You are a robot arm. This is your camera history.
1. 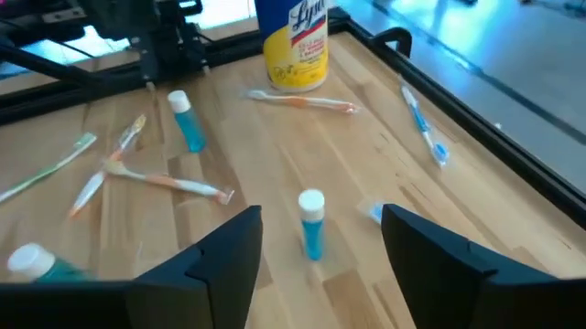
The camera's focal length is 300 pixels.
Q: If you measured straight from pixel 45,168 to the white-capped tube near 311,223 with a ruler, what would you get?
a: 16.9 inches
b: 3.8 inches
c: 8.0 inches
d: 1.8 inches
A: a: 16.9 inches
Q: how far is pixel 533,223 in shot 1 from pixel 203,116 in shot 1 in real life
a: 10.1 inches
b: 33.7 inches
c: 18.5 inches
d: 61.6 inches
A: c: 18.5 inches
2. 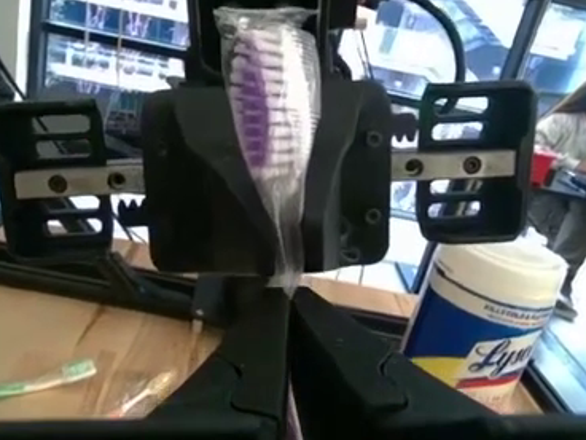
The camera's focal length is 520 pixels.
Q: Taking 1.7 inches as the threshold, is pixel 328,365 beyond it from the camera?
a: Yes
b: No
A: a: Yes
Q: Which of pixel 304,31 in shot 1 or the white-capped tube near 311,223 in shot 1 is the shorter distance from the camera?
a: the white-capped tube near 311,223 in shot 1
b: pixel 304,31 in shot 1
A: a: the white-capped tube near 311,223 in shot 1
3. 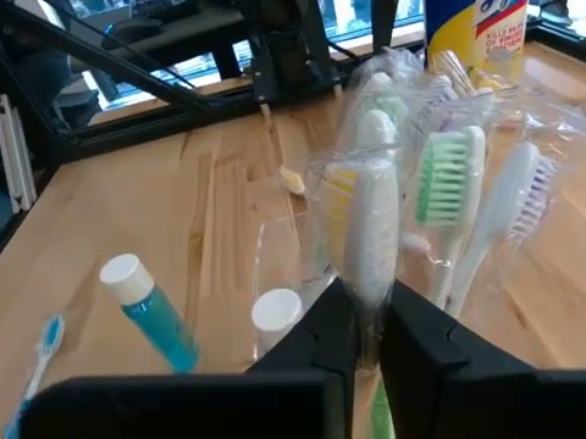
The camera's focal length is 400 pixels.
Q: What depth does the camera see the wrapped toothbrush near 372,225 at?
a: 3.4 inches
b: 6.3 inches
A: a: 3.4 inches
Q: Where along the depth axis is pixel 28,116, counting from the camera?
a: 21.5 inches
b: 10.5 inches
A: a: 21.5 inches
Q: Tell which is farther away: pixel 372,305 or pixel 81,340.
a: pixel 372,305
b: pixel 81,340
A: b: pixel 81,340
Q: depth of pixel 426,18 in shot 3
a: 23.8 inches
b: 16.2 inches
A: b: 16.2 inches
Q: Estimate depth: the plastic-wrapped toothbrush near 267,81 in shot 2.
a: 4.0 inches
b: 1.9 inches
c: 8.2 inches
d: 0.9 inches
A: a: 4.0 inches
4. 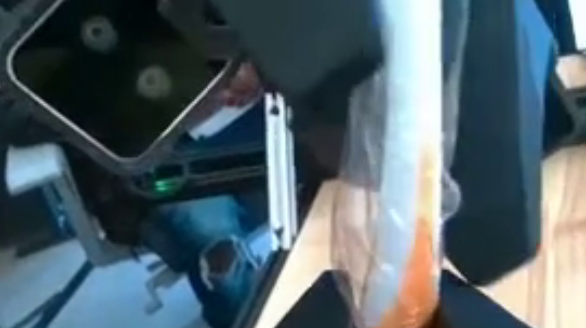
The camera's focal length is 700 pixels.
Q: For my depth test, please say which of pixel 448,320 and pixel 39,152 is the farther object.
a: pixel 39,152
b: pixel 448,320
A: a: pixel 39,152
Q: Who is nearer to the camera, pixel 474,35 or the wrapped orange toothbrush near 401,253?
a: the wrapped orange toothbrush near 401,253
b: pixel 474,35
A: a: the wrapped orange toothbrush near 401,253
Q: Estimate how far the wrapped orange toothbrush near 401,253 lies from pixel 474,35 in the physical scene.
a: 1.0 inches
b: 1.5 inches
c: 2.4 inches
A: c: 2.4 inches
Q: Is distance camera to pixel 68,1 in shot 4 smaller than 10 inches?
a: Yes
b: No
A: a: Yes
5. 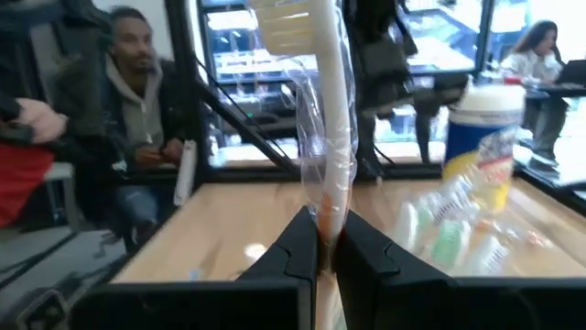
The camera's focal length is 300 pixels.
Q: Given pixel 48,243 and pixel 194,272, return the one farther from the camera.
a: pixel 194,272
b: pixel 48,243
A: b: pixel 48,243
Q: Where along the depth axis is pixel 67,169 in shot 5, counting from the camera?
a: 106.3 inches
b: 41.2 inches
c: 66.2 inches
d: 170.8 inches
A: b: 41.2 inches
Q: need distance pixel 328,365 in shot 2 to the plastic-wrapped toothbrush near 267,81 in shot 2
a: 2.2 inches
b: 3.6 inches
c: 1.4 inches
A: a: 2.2 inches
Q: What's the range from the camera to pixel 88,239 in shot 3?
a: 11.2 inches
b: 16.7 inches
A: b: 16.7 inches
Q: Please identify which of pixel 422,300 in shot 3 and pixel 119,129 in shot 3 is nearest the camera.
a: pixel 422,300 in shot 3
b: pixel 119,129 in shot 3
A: a: pixel 422,300 in shot 3
